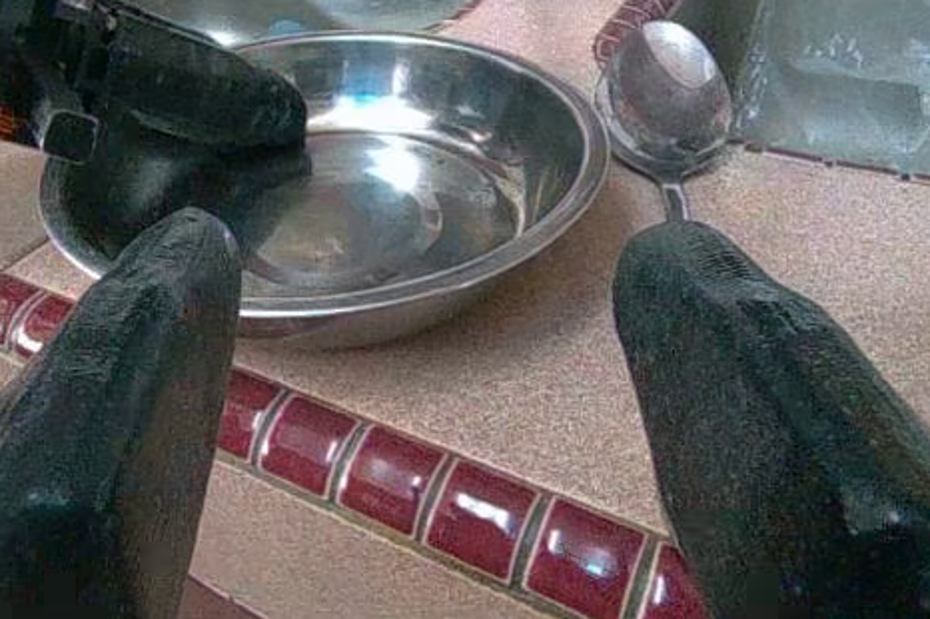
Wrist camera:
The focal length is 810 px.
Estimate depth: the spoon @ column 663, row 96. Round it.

about 24cm

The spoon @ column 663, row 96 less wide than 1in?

no

